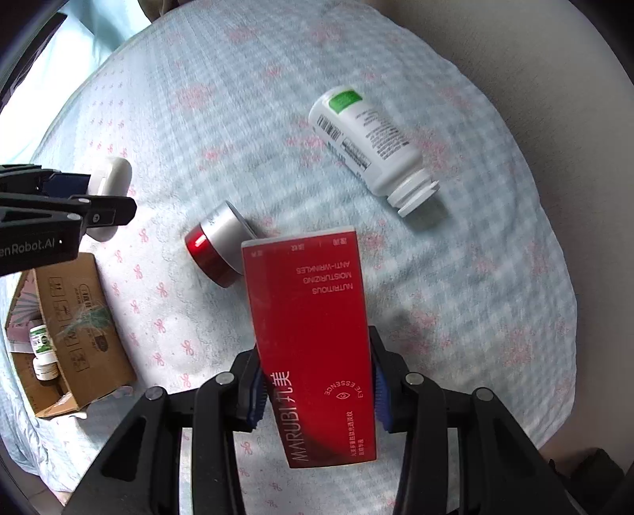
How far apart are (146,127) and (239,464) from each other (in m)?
0.401

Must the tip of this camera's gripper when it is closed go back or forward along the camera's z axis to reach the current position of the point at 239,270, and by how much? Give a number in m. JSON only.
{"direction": "forward", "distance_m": 0.034}

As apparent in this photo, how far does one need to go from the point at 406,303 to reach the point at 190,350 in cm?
19.7

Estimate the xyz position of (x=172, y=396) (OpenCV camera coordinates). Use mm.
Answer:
(-52, 45, 68)

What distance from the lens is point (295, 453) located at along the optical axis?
0.083 meters

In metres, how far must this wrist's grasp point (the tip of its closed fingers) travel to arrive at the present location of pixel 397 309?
0.081

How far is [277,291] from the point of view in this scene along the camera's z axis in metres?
0.082

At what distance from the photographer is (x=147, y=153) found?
0.199 meters

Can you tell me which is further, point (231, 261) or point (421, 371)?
point (421, 371)

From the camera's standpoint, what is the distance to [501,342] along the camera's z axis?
172 millimetres

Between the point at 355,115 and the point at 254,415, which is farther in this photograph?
the point at 355,115

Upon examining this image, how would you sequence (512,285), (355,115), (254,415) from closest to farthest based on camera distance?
(254,415)
(355,115)
(512,285)

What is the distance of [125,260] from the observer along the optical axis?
205 mm

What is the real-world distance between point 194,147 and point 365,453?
269mm

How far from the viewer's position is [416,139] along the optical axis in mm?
177

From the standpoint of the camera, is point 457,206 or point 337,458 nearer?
point 337,458

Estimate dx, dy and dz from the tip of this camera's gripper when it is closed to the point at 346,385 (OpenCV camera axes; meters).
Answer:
(0.009, 0.005, -0.048)

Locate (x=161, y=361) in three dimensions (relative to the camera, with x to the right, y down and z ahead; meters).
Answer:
(-0.162, 0.094, 0.202)

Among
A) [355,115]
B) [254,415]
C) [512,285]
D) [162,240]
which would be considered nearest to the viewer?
[254,415]

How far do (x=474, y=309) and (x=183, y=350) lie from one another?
0.881 feet

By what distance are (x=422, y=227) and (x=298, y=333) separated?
143mm

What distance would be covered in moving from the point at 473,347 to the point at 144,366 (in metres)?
0.332

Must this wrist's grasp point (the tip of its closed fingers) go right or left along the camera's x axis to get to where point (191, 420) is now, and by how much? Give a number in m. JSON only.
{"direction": "left", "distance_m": 0.043}

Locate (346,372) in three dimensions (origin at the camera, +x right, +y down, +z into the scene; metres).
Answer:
(0.011, 0.036, 0.081)

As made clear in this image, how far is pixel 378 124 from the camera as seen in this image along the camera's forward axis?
0.140 meters

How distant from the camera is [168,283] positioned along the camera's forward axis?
20.0cm

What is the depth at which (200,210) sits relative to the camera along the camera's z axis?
19.6cm
